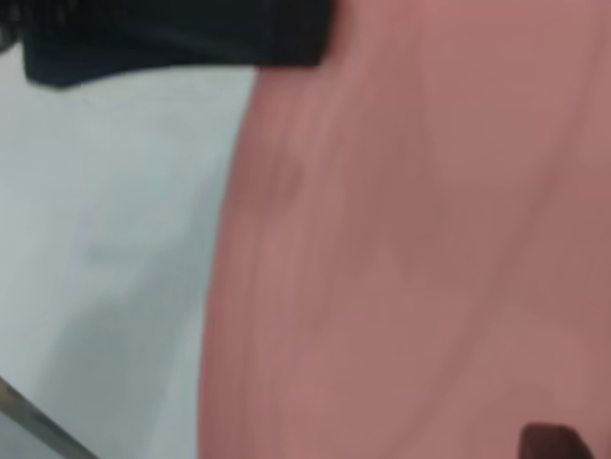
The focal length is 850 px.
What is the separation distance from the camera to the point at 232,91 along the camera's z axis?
51.8cm

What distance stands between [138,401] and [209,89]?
0.645ft

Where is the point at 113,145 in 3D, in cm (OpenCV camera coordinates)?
(-13.2, -5.7, 59.6)

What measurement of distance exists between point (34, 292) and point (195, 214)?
0.594 feet

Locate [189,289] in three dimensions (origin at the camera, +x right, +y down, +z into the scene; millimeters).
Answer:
(-70, 36, 509)

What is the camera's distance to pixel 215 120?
1.719 ft

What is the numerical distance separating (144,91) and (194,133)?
0.069 meters

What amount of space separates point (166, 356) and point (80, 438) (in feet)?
0.315

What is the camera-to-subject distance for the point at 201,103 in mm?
536

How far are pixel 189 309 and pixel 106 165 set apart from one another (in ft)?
0.477

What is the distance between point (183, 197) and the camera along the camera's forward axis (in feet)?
1.742

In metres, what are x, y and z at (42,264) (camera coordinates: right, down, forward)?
(-0.191, 0.026, 0.630)

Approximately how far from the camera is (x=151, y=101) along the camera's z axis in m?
0.574

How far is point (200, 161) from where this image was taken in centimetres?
52.6

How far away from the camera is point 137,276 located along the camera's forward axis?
54.7cm

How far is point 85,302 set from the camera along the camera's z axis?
0.582 metres

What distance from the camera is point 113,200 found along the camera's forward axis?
1.912 feet
